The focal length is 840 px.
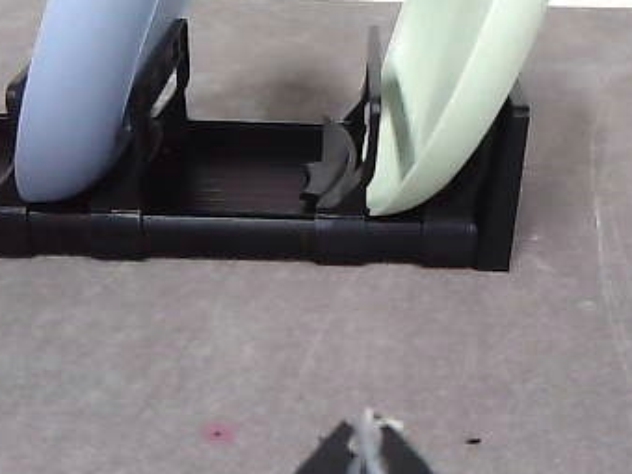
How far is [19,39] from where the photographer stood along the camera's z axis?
64.2 centimetres

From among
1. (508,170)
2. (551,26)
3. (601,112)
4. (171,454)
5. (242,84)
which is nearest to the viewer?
(171,454)

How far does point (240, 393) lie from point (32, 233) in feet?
0.446

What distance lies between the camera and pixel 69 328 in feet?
1.128

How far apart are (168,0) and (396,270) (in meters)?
0.151

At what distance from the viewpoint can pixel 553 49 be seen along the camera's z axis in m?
0.639

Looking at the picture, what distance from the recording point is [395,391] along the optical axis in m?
0.311

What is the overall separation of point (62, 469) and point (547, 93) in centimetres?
40.9

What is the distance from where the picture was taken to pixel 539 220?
1.377 feet

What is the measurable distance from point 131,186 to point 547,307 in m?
0.191

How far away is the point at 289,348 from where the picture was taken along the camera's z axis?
33.3cm

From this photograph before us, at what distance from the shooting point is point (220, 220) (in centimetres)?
38.2

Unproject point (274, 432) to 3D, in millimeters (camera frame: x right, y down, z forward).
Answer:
(-15, 69, 293)

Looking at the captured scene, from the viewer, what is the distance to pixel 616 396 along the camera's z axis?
0.307 meters

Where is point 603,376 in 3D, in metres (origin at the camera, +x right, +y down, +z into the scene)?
(0.111, 0.054, 0.317)

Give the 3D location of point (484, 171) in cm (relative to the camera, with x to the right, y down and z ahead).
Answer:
(7.4, -2.9, 36.6)

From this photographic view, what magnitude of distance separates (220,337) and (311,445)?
7.1 centimetres

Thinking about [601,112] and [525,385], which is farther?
[601,112]

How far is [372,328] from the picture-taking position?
1.129 ft

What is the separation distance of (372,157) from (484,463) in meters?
0.160

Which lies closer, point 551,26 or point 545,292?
point 545,292

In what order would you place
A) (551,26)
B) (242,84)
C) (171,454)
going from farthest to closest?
(551,26), (242,84), (171,454)

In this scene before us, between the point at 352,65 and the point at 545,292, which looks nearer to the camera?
the point at 545,292
